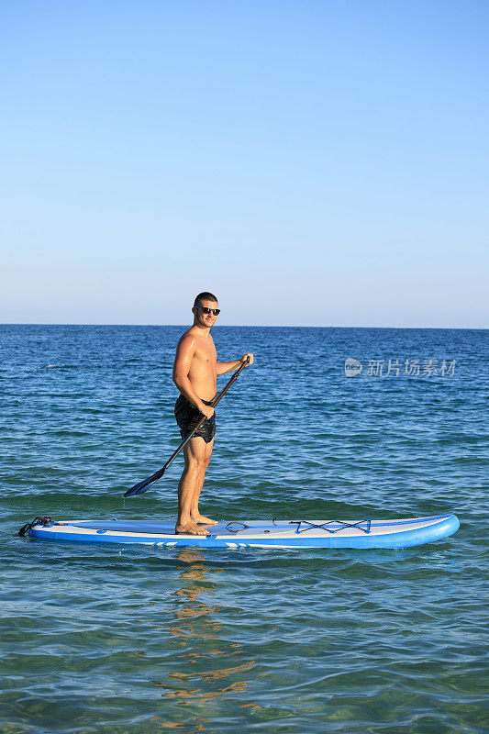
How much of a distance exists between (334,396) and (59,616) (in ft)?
141

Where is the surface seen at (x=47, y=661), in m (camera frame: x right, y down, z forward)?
(-1.33, 1.98, 9.85)

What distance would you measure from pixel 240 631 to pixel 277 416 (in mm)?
30364

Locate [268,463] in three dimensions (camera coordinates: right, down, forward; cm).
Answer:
(42, 170, 2569)

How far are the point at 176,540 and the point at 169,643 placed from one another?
478cm

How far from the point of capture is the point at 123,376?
243ft

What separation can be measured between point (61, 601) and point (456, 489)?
10.3 metres

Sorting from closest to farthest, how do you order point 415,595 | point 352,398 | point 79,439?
point 415,595
point 79,439
point 352,398

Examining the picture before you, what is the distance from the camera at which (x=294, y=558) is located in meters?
14.7

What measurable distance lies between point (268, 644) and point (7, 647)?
184 cm

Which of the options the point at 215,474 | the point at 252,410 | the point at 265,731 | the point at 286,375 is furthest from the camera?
the point at 286,375

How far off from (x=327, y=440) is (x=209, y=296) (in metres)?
16.7

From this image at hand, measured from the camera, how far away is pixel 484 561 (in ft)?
46.9

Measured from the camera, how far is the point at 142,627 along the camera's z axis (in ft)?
36.1

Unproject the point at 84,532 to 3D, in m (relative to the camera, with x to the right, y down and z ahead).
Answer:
(-1.71, 1.77, 15.66)

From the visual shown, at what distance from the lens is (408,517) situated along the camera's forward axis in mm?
18062

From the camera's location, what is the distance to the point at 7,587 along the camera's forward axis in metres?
12.6

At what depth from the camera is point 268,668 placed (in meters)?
9.66

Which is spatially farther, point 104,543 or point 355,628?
point 104,543

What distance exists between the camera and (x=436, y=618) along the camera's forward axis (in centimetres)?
1137

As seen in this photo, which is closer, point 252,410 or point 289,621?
point 289,621

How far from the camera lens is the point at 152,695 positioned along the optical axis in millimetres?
8930

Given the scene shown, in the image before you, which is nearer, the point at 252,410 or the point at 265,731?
the point at 265,731
